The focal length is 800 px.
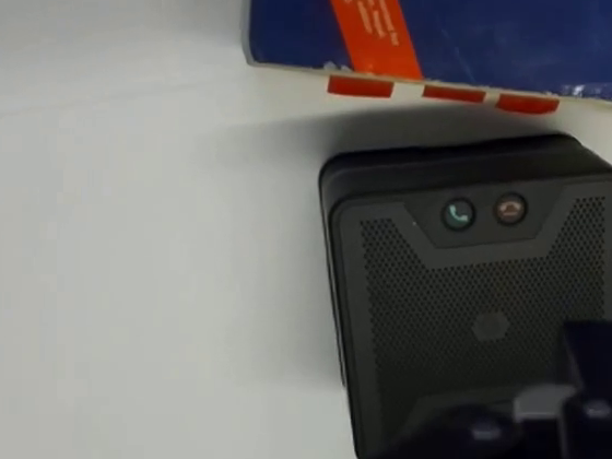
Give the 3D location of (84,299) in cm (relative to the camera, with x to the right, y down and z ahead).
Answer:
(-9.7, 3.2, 38.1)

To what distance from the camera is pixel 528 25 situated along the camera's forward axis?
0.995 ft

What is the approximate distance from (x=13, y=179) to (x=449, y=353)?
197 mm

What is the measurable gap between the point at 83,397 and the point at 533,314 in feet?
0.707

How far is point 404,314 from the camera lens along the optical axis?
1.004 ft

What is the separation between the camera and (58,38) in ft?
1.148

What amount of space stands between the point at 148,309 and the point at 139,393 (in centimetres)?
4.3

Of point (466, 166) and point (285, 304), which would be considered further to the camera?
point (285, 304)

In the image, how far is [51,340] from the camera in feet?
1.266

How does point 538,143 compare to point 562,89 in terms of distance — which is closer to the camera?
point 562,89

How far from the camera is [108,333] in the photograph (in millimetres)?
385

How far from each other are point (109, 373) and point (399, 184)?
175 millimetres

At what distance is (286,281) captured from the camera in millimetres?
378

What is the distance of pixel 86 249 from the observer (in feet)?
1.229

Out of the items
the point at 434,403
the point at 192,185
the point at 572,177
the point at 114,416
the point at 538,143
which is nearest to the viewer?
the point at 572,177

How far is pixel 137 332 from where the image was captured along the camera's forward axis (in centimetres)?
38.5

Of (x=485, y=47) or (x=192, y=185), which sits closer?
(x=485, y=47)

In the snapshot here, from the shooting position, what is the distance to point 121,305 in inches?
15.02

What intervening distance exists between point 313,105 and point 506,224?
0.349 ft

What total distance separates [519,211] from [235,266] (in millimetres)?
140

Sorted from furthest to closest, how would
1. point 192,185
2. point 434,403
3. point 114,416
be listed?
point 114,416 > point 192,185 > point 434,403

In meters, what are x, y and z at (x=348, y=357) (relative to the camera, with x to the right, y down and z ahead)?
(0.016, 0.050, 0.311)

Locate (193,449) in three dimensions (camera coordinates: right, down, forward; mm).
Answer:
(-54, 109, 403)
